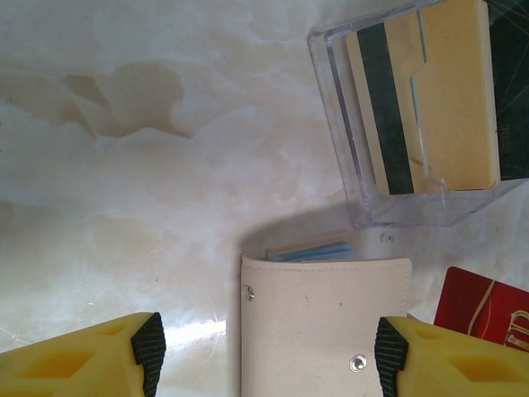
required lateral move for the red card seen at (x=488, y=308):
right
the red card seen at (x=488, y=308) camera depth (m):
0.154
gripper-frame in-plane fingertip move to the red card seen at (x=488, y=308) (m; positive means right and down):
0.096, 0.037
